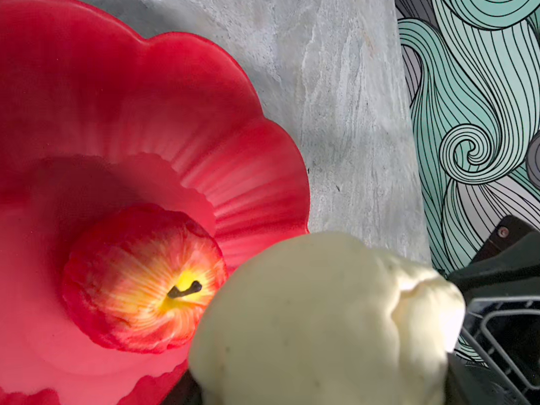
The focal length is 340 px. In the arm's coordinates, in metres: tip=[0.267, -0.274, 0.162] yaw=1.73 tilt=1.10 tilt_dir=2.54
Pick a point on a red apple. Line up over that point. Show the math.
Red apple: pixel (145, 273)
Where the gripper would land: (317, 369)
Gap right in the picture: about -0.005 m
Gap up in the picture: about 0.023 m
Picture right, in the arm's axes = (cos(yaw), sin(yaw)) = (cos(1.73), sin(1.73)) = (-0.159, 0.987)
Picture up, in the arm's axes = (-sin(yaw), cos(yaw)) = (-0.987, -0.159)
Move = gap right * picture right + gap up * picture up = -0.005 * (-0.159, 0.987) + 0.023 * (-0.987, -0.159) = (-0.022, -0.009) m
Goal = tip + move = (0.267, -0.274) + (-0.022, -0.009) = (0.245, -0.283) m
Length of the move = sqrt((-0.022)^2 + (-0.009)^2) = 0.024 m
Lined up before moving (within 0.02 m)? 0.024 >= 0.02, so no
